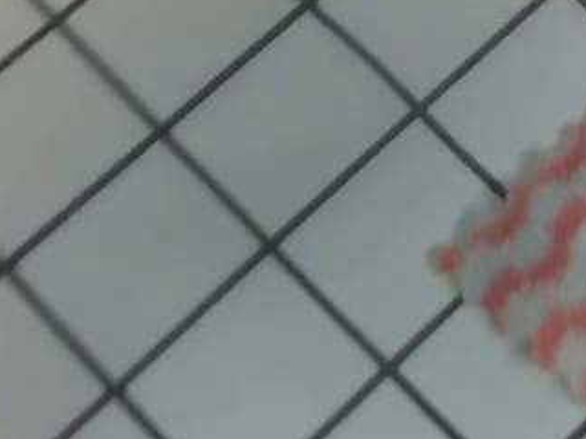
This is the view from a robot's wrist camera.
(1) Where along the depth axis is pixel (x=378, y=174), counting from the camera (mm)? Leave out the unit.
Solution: 272
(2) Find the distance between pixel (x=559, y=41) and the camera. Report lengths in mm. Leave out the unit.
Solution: 279
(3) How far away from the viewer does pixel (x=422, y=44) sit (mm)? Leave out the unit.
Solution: 283
